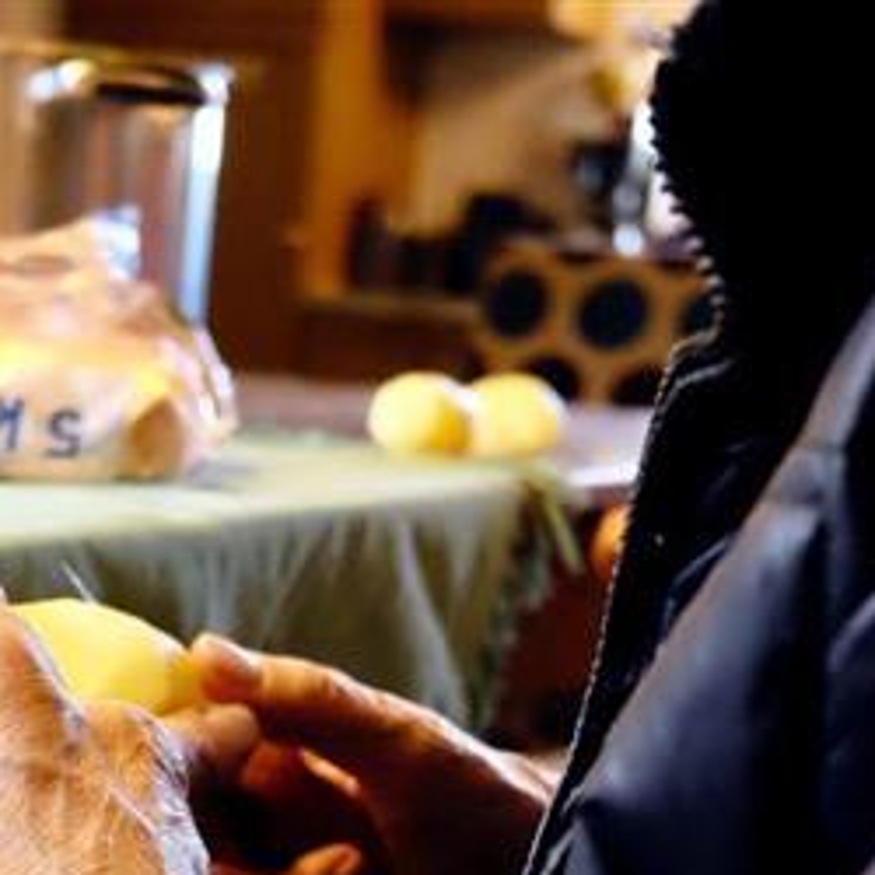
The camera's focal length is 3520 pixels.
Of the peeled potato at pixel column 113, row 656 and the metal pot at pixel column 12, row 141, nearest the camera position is the peeled potato.
